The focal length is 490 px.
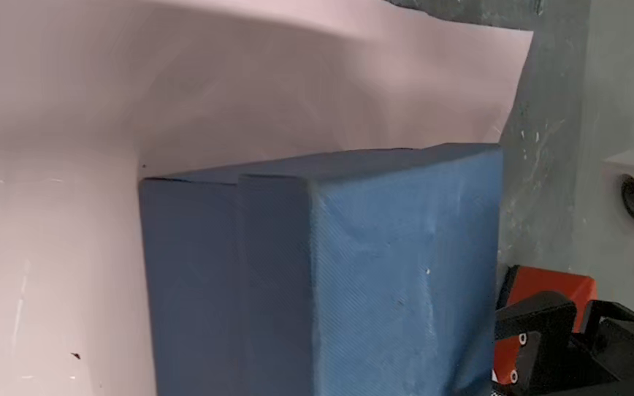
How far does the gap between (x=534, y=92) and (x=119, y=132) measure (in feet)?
1.498

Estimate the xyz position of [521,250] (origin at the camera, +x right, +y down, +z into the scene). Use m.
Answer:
(0.200, 0.051, 0.523)

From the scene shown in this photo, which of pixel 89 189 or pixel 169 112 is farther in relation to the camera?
pixel 169 112

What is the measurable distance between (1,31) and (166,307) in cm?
9.0

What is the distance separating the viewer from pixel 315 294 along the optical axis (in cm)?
12.3

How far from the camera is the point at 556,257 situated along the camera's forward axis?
0.634 m

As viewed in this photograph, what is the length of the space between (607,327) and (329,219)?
180 millimetres

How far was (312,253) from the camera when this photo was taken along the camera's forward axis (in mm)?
121

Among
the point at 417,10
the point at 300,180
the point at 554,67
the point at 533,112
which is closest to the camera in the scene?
the point at 300,180

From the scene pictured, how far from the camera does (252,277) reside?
5.22 inches

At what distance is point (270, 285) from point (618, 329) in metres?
0.182

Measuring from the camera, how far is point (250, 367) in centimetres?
13.8

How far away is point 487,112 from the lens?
16.31 inches

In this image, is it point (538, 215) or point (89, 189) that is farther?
point (538, 215)

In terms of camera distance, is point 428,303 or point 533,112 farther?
point 533,112

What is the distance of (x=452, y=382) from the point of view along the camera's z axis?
0.194 metres

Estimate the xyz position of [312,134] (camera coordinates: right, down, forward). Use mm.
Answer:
(-4, -27, 236)

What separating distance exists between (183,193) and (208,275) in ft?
0.081

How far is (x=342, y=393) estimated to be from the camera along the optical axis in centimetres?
13.4

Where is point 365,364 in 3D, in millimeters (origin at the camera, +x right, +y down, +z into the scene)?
(13, 45, 143)

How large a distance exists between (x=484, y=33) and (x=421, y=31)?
4.16 inches

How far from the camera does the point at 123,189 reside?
155 millimetres

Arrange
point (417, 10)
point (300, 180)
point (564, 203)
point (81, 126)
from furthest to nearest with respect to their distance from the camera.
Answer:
point (564, 203), point (417, 10), point (81, 126), point (300, 180)
